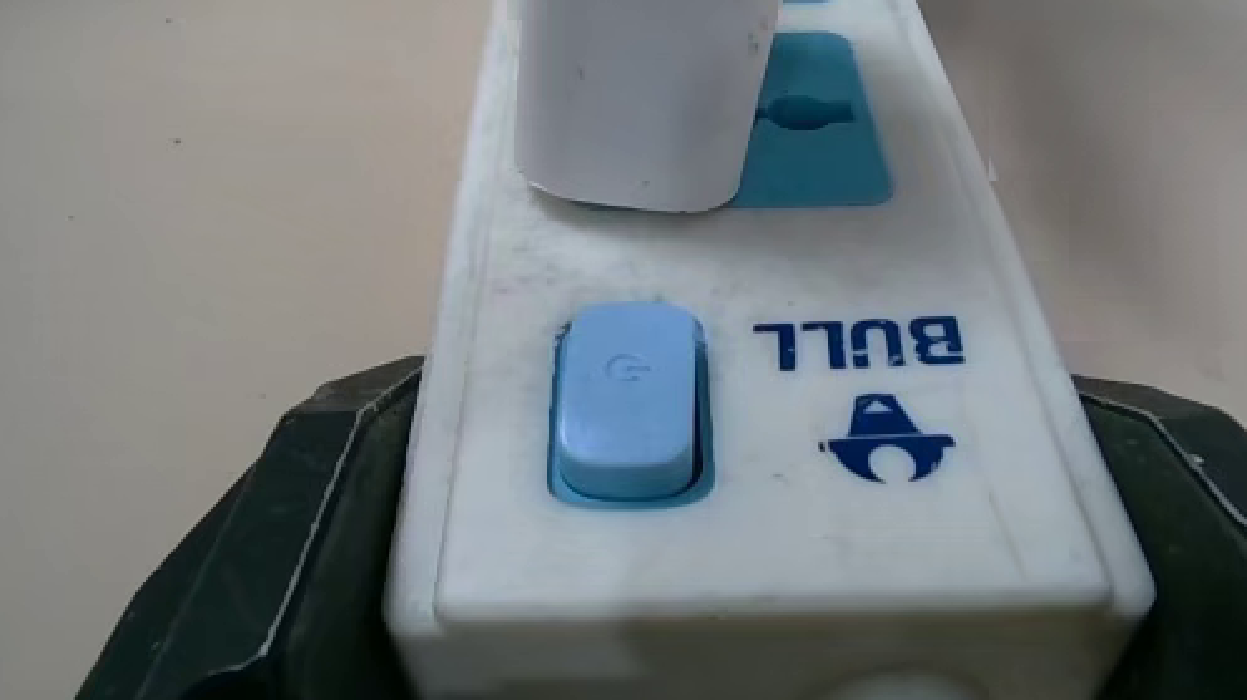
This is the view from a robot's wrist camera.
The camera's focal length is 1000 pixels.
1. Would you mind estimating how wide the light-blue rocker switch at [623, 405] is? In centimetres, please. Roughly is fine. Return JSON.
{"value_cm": 1}
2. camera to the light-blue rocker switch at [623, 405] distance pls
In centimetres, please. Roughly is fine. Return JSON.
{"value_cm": 7}
